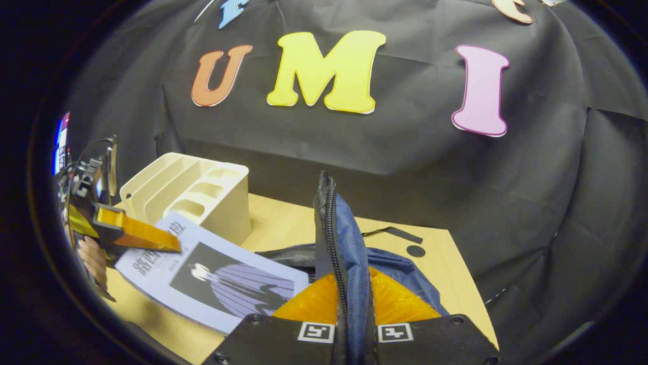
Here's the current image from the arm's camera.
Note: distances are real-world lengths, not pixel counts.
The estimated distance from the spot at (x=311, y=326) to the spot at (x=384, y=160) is 0.532 m.
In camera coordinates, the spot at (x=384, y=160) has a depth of 0.551 m.
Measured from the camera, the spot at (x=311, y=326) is 0.064 m away.
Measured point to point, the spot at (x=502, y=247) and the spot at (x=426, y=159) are 0.433 m apart.
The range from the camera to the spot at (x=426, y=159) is 0.510 m.
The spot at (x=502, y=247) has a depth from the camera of 0.466 m.
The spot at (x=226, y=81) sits 0.658 m from the camera.
